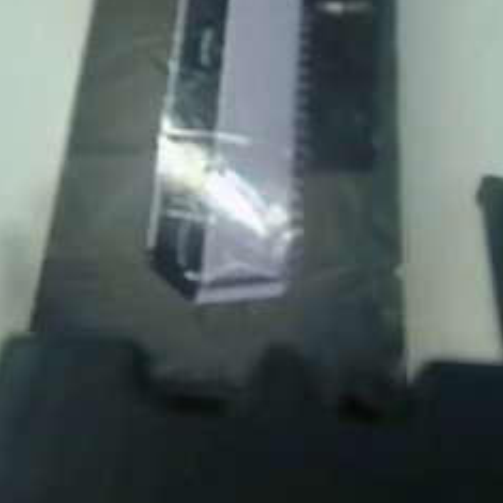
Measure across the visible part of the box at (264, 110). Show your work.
Real size ~ 5.4 cm
Edges: (72, 115), (395, 107)
Size in the image = sqrt((395 - 72)**2 + (115 - 107)**2) = 323 px
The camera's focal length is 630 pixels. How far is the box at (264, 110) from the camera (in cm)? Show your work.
Distance from the camera = focal length * real size / size in the image = 630 * 5.4 / 323 = 10.5 cm
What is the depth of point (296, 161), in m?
0.100
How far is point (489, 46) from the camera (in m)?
0.135
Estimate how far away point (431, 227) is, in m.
0.121
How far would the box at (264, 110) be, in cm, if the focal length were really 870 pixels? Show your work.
Distance from the camera = focal length * real size / size in the image = 870 * 5.4 / 323 = 14.5 cm
